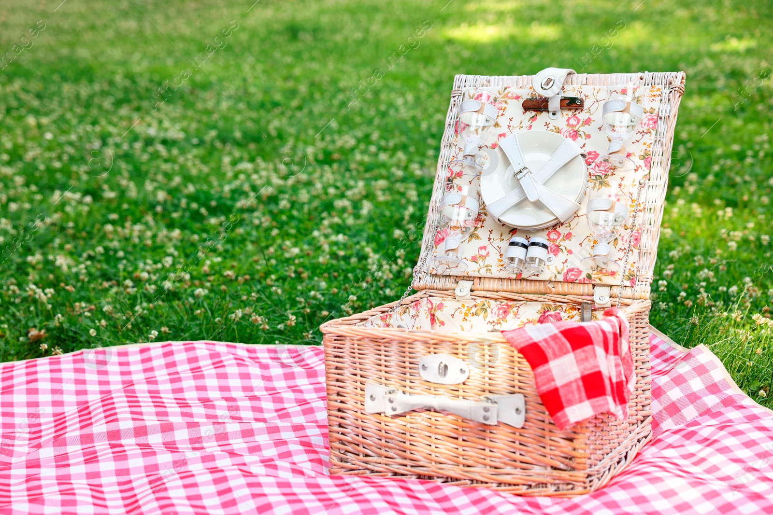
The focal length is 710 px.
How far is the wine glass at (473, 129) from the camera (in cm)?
286.9
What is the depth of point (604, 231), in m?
2.584
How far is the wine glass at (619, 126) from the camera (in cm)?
262.7
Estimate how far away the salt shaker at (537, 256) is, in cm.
262.3
